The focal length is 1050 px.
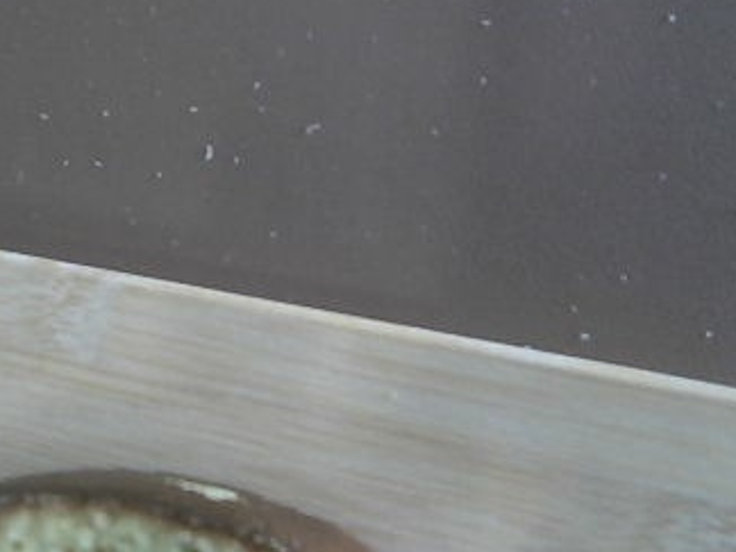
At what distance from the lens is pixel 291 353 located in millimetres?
180

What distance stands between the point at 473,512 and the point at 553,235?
50 millimetres

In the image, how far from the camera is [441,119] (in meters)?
0.192

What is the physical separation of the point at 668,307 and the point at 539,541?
4.5cm

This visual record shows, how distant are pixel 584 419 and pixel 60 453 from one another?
9.1cm

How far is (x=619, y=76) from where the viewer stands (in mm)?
186

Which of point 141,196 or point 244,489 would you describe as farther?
point 141,196

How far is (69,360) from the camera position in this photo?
18.8cm

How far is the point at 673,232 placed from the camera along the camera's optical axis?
18.3cm

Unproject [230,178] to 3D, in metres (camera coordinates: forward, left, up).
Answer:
(0.200, 0.026, 0.019)

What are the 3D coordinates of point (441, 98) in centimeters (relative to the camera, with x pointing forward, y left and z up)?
(19.2, -1.3, 3.2)

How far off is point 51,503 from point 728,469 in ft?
0.343

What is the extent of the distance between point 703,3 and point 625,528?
8.9 centimetres

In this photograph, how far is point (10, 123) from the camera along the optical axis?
0.211 metres

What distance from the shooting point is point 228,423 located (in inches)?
7.13

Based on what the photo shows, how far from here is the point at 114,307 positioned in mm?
187

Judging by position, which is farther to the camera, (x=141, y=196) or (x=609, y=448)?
(x=141, y=196)

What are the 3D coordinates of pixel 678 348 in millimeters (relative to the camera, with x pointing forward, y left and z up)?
(182, -52, -12)

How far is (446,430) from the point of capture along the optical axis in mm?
174
